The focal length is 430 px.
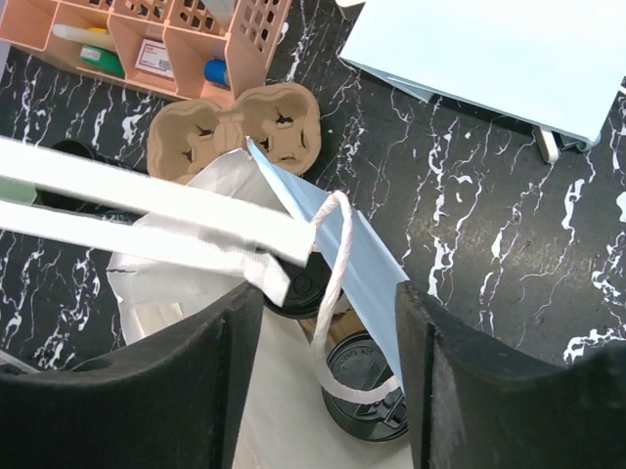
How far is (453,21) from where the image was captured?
1.393ft

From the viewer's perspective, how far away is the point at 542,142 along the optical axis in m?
0.40

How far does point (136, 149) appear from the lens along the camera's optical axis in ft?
1.94

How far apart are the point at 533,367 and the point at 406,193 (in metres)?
0.40

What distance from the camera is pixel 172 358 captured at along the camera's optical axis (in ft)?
0.26

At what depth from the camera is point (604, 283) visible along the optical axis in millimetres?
391

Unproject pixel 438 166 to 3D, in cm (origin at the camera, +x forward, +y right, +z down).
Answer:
(45.4, 13.7, -7.4)

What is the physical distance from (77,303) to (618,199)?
671 mm

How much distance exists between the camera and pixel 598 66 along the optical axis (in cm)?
37.0

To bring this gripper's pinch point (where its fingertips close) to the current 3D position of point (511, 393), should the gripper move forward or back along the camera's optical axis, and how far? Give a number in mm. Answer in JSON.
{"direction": "back", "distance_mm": 101}

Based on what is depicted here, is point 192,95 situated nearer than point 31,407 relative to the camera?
No

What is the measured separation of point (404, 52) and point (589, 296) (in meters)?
0.31

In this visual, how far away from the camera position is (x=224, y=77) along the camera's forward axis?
1.703ft

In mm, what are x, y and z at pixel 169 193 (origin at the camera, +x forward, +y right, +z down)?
(152, -49, -14)

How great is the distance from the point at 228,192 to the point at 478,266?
0.29m

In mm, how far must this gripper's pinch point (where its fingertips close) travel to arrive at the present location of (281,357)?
245

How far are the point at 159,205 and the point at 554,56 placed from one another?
402 millimetres

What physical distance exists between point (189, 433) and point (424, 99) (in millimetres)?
445

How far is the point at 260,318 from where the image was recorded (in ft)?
0.52

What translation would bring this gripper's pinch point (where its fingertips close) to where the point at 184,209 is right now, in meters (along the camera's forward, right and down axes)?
(0.000, -0.048, -0.028)

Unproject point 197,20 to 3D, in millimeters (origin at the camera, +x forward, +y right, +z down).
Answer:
(543, -144, -269)

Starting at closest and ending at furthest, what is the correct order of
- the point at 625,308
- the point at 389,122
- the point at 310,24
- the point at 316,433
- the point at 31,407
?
1. the point at 31,407
2. the point at 316,433
3. the point at 625,308
4. the point at 389,122
5. the point at 310,24

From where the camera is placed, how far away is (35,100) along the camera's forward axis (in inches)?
25.89

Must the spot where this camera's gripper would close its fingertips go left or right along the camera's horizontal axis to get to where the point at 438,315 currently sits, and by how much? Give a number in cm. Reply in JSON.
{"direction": "right", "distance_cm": 2.8}

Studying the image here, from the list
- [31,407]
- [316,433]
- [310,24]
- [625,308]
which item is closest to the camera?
[31,407]

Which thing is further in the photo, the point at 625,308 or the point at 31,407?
the point at 625,308

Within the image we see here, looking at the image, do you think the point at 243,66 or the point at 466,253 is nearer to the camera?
the point at 466,253
